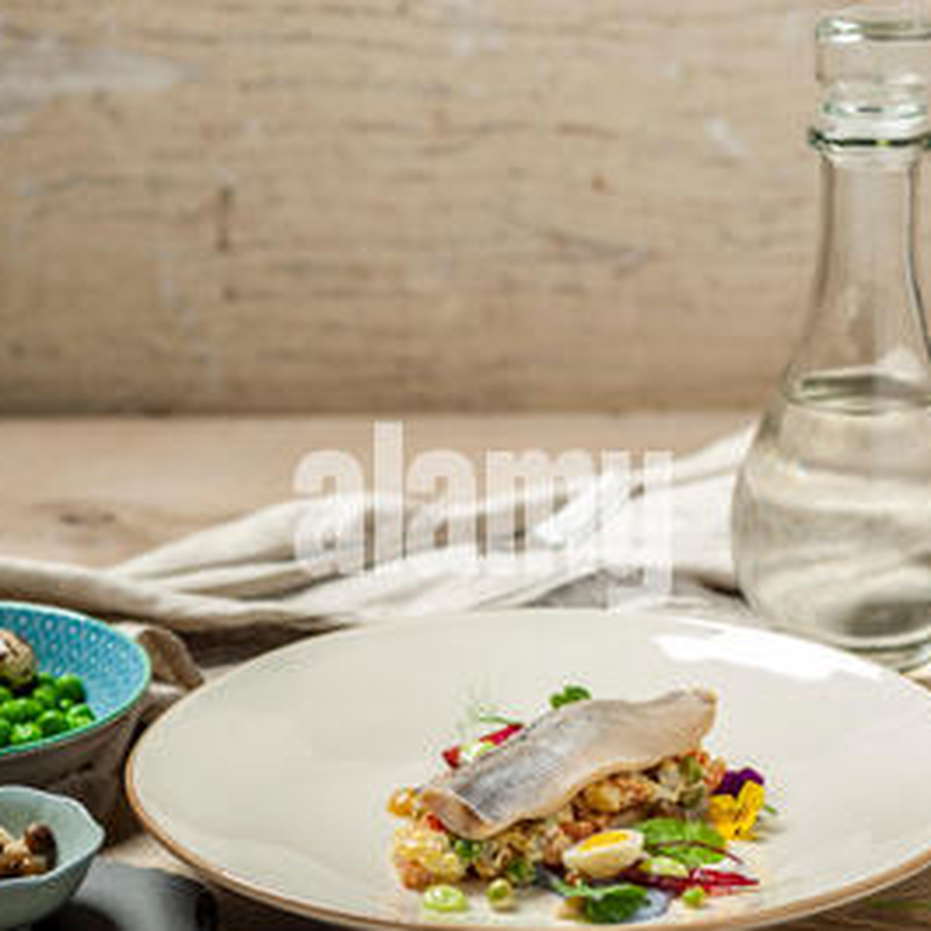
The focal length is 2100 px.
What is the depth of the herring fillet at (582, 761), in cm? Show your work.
Edge pixels: (433, 816), (713, 693)
Real span ≈ 13.8 cm
Span in the image = √((713 - 433)² + (816 - 693)²) = 306 px
Depth = focal length × real span / span in the image = 2100 × 13.8 / 306 = 94.7 cm
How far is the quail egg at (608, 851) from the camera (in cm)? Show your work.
Edge pixels: (566, 873), (644, 838)
Real span ≈ 3.7 cm
Span in the image = √((644 - 566)² + (873 - 838)²) = 85 px
Depth = focal length × real span / span in the image = 2100 × 3.7 / 85 = 91.4 cm
